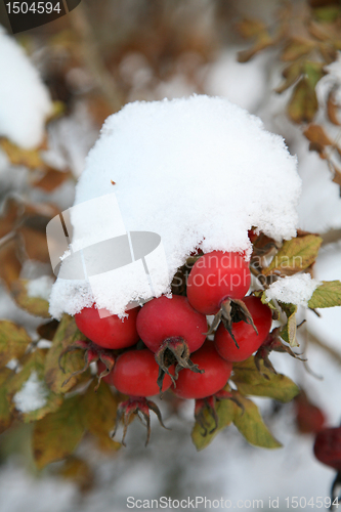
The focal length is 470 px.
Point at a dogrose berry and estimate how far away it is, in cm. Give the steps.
Location: (137, 387)
Endpoints: (137, 350), (145, 443)
Size in pixels = √((145 - 137)² + (443 - 350)²) = 93 px
Real size ≈ 2.8 cm
Depth = focal length · real size / size in pixels = 470 · 2.8 / 93 = 14.2 cm
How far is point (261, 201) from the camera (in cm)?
13.8
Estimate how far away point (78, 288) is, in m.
0.135
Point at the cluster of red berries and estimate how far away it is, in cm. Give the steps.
Location: (181, 337)
Endpoints: (105, 378), (257, 298)
Size in pixels = √((257 - 105)² + (378 - 298)²) = 172 px
Real size ≈ 4.8 cm
Depth = focal length · real size / size in pixels = 470 · 4.8 / 172 = 13.1 cm
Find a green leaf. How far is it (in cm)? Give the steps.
Location: (67, 359)
Endpoints: (57, 393), (71, 316)
Size in pixels = √((71 - 57)² + (393 - 316)²) = 78 px
Real size ≈ 2.6 cm
Depth = focal length · real size / size in pixels = 470 · 2.6 / 78 = 15.7 cm
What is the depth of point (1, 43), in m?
0.221
